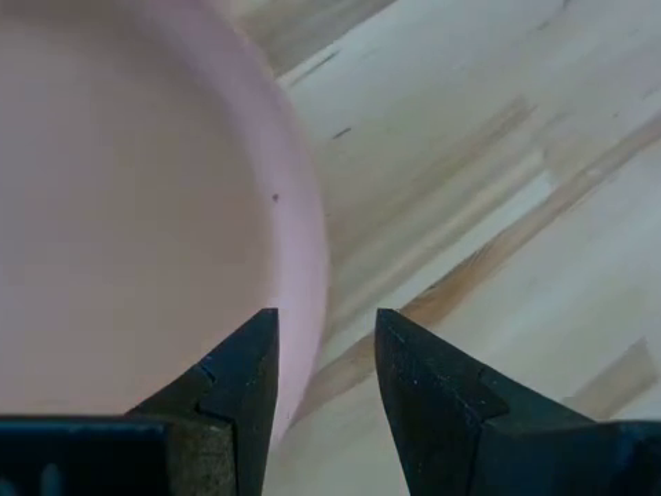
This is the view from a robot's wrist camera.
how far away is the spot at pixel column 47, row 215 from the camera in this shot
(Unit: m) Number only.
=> 0.109
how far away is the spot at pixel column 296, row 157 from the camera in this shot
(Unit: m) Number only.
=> 0.131
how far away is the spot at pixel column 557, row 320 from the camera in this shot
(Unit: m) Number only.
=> 0.192
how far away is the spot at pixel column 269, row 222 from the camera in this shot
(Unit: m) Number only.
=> 0.133
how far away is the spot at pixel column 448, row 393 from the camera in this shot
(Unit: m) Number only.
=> 0.069
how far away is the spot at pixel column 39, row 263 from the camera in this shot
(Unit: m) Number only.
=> 0.110
